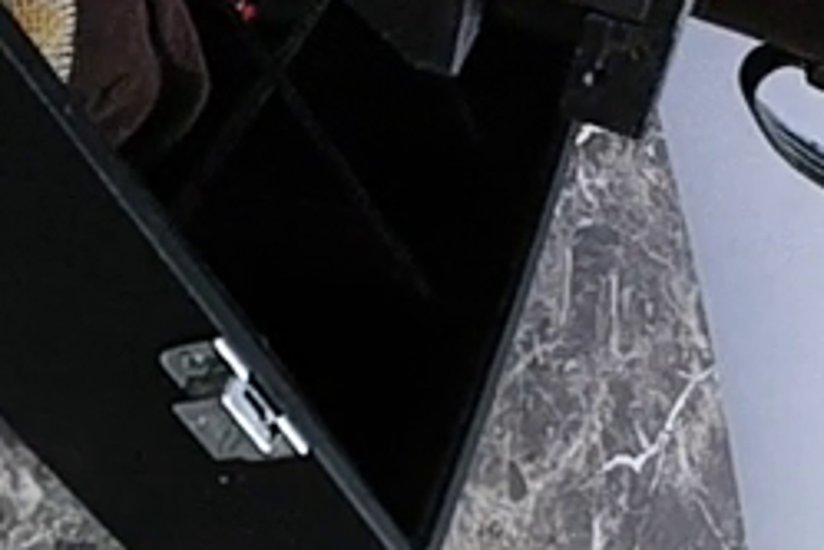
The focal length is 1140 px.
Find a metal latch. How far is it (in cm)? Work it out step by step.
Position in the image: (226, 412)
Edge pixels: (177, 348), (266, 459)
Apparent size = √((266 − 177)² + (459 − 348)²) = 142 px
True size ≈ 2.6 cm
Distance = focal length × true size / apparent size = 1140 × 2.6 / 142 = 20.9 cm
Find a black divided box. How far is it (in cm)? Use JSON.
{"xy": [243, 329], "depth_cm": 20.6}
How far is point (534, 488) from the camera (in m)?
0.451
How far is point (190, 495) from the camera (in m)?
0.245
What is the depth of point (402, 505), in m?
0.250
